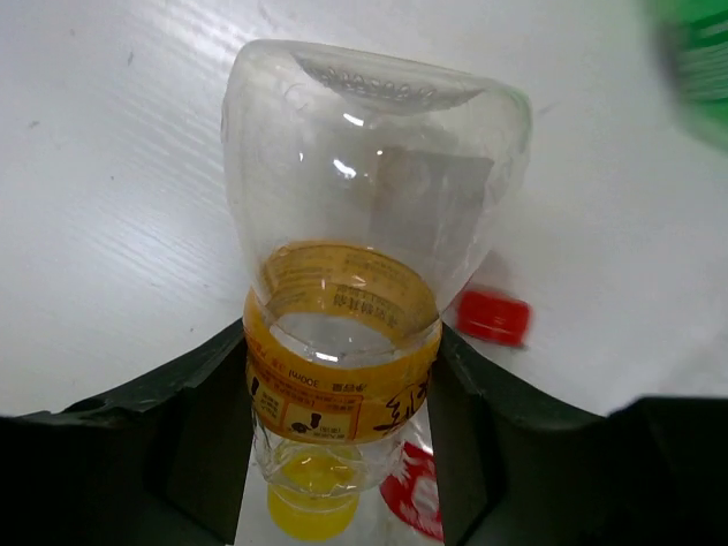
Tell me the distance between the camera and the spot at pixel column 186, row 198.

Roughly 0.189 metres.

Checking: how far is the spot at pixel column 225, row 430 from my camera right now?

About 0.106 metres from the camera.

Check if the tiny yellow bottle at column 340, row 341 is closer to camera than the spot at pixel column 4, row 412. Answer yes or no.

yes

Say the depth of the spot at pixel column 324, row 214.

0.192 metres from the camera.

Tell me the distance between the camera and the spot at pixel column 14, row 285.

0.196 metres, roughly.

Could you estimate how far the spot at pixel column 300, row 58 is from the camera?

I'd estimate 0.175 metres.

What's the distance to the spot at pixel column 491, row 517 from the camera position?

The depth is 0.072 metres.

